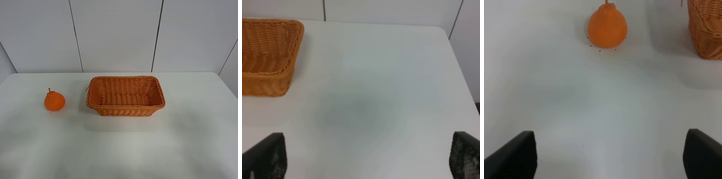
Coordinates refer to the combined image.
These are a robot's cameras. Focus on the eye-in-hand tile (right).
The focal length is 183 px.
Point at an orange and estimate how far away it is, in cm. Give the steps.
Pixel: (607, 26)
Opposite edges: (593, 43), (621, 13)
Apparent size = √((621 − 593)² + (43 − 13)²) = 41 px
True size ≈ 9.1 cm
Distance = focal length × true size / apparent size = 183 × 9.1 / 41 = 40.6 cm
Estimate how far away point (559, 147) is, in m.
0.32
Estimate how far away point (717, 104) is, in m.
0.35
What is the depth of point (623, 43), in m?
0.44
